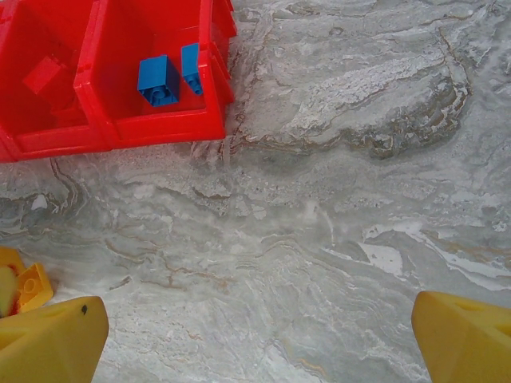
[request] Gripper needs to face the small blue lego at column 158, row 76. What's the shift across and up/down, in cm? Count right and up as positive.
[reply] (-10.0, 4.4)
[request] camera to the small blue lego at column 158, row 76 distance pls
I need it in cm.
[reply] 31.7
